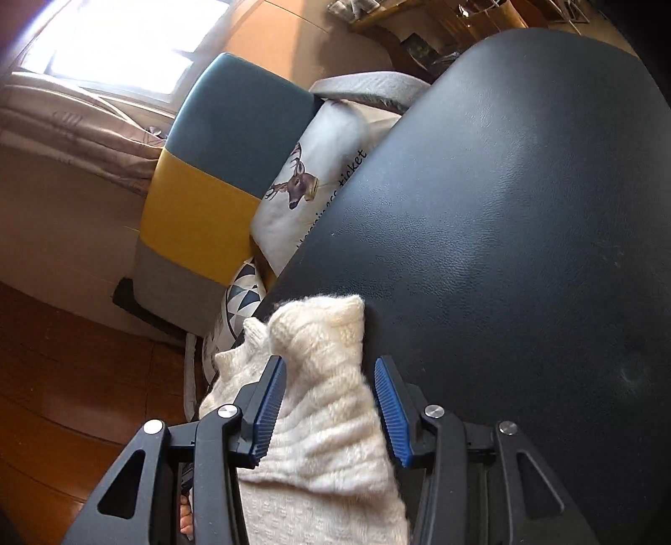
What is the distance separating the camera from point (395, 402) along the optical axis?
0.278ft

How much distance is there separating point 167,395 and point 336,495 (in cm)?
159.0

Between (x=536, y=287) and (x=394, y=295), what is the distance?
10.5 centimetres

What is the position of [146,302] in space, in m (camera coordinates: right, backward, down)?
(-0.872, -1.005, 0.048)

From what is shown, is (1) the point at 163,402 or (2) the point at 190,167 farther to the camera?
(1) the point at 163,402

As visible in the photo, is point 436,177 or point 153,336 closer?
point 436,177

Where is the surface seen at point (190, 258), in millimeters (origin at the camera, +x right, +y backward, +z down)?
(-530, -872, -131)

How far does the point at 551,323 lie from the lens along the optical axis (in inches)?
3.77

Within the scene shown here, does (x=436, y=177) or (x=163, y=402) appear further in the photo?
(x=163, y=402)

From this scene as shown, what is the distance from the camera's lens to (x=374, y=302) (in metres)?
0.205

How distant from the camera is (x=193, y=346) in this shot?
3.538ft

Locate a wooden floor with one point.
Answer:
(75, 377)

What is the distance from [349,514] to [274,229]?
627 mm

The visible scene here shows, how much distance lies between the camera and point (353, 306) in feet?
0.664

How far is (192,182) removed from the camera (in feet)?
2.305

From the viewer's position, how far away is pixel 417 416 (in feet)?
0.242

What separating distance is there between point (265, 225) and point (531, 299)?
662mm

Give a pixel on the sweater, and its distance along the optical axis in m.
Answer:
[323, 377], 0.179 m

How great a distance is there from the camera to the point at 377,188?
24.2 centimetres
